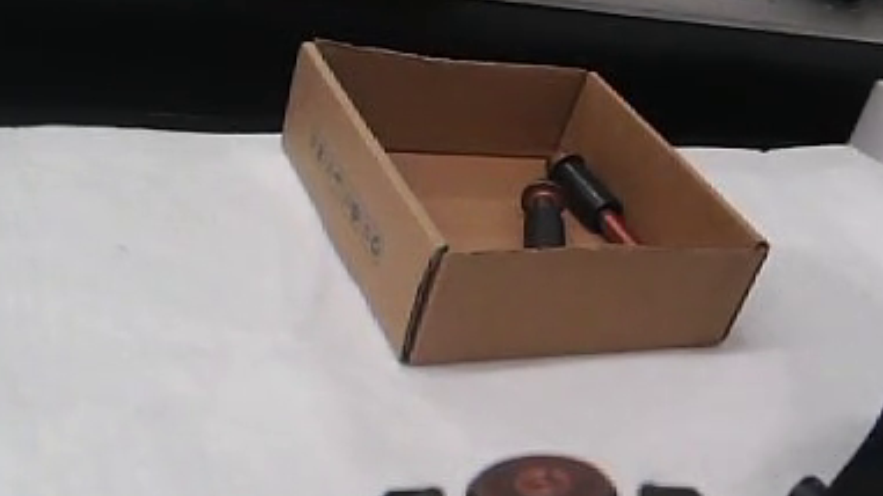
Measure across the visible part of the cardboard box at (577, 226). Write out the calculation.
Real size ≈ 18.4 cm
Opposite edges: (310, 197), (768, 248)
Apparent size = √((768 - 310)² + (248 - 197)²) = 461 px
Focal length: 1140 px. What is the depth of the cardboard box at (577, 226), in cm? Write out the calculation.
Distance = focal length × real size / apparent size = 1140 × 18.4 / 461 = 45.5 cm
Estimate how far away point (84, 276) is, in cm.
39.1
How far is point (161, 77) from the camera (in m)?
0.53
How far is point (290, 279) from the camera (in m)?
0.42
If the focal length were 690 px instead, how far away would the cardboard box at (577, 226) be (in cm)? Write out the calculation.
Distance = focal length × real size / apparent size = 690 × 18.4 / 461 = 27.5 cm
